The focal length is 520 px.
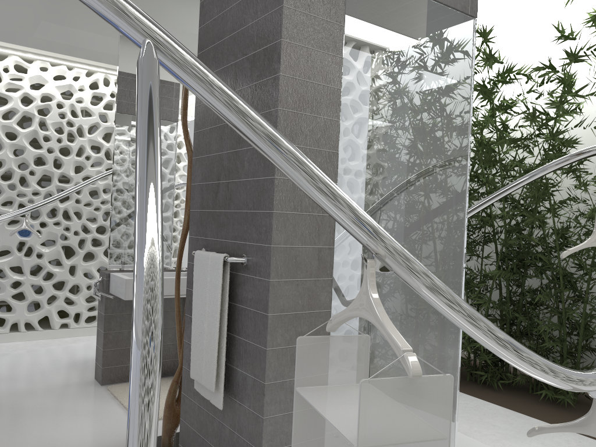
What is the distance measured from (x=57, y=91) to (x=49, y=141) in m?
0.58

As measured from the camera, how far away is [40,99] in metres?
5.76

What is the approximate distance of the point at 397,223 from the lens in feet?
7.85

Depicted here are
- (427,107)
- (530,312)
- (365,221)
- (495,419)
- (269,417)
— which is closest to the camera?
(365,221)

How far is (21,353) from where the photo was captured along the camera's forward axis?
4653 mm

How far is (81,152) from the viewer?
245 inches

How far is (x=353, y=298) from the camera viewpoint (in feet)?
7.37

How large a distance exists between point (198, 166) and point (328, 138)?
0.77m

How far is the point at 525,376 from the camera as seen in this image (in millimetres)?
4824

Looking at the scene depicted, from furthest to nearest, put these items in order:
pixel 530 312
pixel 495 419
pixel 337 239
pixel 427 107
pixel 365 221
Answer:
pixel 530 312 > pixel 495 419 > pixel 427 107 > pixel 337 239 > pixel 365 221

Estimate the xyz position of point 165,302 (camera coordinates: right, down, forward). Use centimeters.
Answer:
(-107, 63, 414)

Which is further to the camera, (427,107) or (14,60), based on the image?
(14,60)

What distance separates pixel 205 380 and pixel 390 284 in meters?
0.93

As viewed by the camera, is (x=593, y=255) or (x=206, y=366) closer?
(x=206, y=366)

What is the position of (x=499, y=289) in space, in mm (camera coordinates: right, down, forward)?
(2041, 669, 5224)

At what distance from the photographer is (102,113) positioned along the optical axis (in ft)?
20.1

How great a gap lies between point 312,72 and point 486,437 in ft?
9.54

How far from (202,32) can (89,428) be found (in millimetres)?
2380

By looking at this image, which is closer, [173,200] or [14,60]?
[173,200]

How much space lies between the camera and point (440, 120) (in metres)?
2.54

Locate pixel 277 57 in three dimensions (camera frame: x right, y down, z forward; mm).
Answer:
(-78, -646, 2013)

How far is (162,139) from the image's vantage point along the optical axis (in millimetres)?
4221

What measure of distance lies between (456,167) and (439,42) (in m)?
0.62
